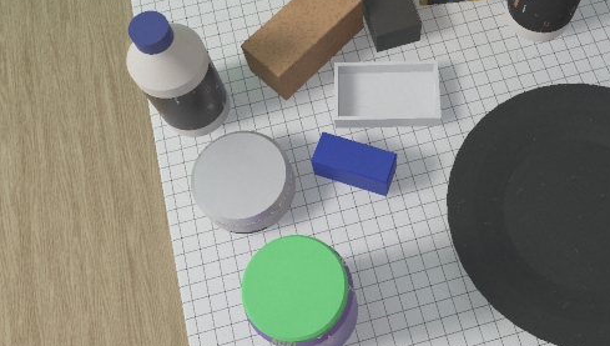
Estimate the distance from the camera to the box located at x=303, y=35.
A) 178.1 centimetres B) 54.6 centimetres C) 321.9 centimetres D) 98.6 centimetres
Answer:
B
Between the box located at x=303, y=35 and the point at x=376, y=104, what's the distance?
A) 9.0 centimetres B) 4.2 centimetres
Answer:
A
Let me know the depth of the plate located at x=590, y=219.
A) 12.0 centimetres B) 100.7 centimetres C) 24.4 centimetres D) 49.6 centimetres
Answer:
D
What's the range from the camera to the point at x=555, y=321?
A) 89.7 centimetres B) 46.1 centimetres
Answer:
B
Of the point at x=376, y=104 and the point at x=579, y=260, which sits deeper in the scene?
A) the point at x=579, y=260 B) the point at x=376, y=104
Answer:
B
